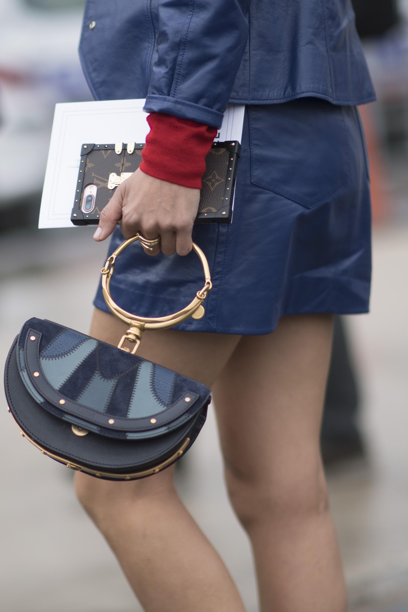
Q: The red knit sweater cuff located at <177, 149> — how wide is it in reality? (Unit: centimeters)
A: Approx. 8.4 cm
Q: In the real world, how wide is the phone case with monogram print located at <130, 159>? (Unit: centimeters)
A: Approx. 10.0 cm
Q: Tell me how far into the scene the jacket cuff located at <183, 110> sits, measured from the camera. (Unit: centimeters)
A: Approx. 101.6 cm
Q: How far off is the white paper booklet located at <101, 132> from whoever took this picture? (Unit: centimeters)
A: Approx. 112.3 cm
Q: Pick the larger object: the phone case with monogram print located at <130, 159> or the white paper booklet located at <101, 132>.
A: The white paper booklet
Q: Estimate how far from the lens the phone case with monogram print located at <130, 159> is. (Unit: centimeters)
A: Approx. 110.2 cm
